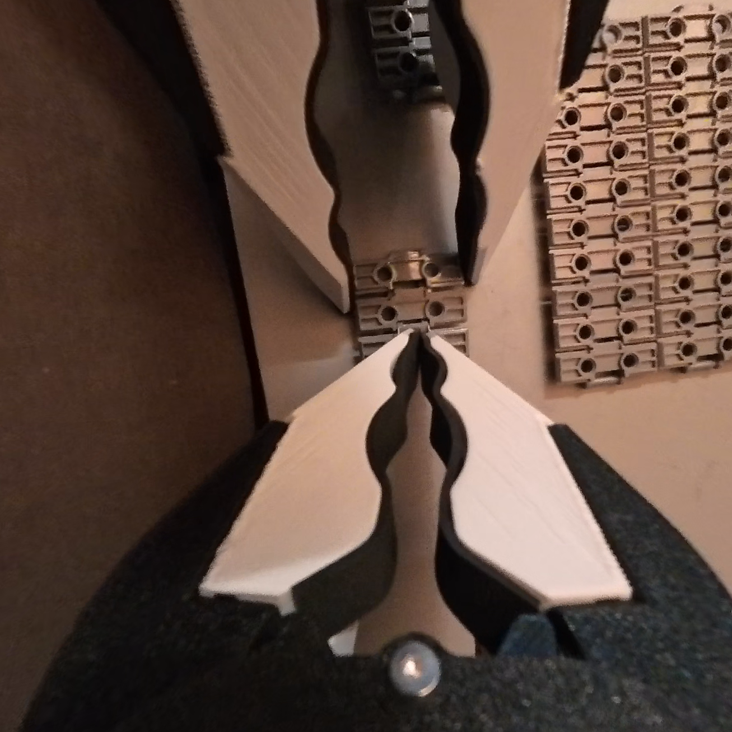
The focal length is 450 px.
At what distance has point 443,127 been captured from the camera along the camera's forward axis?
0.509 feet

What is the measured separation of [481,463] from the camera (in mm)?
83

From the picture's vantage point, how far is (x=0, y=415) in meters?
0.126

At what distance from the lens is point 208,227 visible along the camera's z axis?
160mm

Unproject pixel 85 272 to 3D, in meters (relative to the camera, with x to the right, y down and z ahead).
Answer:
(-0.077, -0.026, 0.140)

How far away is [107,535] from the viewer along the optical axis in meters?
0.142

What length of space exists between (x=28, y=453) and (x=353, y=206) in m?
0.118

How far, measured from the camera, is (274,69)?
93mm

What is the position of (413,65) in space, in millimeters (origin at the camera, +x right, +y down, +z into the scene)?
(17, -96, 148)

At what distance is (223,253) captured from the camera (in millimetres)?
164

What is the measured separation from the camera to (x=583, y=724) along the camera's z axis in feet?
0.143

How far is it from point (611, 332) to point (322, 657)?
0.472 ft

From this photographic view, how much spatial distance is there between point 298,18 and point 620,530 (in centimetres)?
10.6

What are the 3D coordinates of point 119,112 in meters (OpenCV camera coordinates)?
(-0.070, -0.074, 0.146)

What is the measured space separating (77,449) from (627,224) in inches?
7.36

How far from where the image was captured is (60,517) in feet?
0.441
